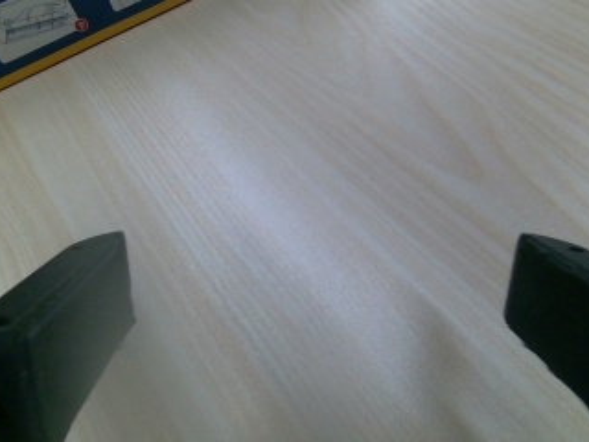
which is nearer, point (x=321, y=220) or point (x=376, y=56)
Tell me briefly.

I'd say point (x=321, y=220).

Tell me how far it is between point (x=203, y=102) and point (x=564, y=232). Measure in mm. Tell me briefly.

That's roughly 147 mm.

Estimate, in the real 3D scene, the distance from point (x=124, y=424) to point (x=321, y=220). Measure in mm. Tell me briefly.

About 90 mm, straight-line.

